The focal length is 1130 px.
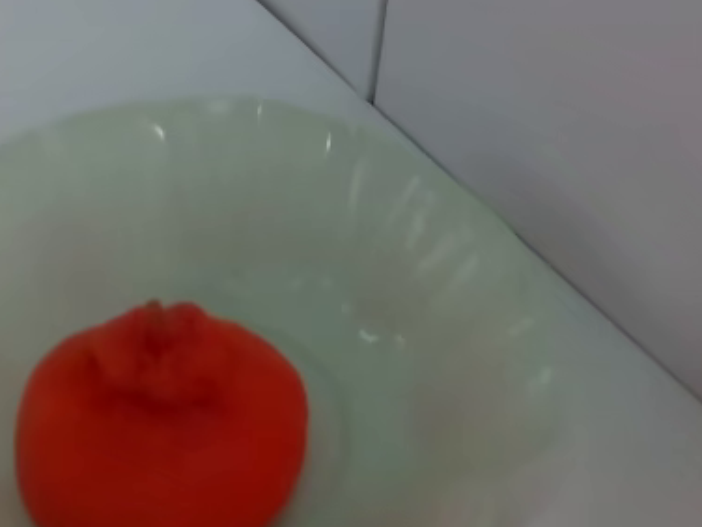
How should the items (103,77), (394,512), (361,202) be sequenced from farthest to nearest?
1. (103,77)
2. (361,202)
3. (394,512)

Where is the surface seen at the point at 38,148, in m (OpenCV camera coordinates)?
(-0.105, -0.039, 0.393)

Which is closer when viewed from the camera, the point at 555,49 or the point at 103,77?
the point at 555,49

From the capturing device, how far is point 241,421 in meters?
0.34

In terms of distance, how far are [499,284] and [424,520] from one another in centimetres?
8.3

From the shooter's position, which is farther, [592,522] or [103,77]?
[103,77]

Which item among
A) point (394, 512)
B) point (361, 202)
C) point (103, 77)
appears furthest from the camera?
point (103, 77)

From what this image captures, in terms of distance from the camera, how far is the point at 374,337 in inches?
16.22

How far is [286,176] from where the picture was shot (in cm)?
42.2

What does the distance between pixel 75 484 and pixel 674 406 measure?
0.22 meters

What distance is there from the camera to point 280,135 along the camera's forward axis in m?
0.42

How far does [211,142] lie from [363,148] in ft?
0.18

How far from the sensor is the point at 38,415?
0.34 meters

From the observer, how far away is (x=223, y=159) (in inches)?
16.42

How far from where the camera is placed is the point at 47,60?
505 millimetres

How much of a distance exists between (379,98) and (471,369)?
0.543ft

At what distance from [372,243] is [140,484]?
0.13m

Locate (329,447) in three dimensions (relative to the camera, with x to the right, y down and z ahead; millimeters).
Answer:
(-7, 63, 389)

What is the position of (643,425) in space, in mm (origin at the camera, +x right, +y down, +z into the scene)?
(107, 59, 410)

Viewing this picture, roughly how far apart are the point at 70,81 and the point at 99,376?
20.7cm

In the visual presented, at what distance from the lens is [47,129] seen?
15.61 inches

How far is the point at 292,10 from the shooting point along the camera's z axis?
54.2cm
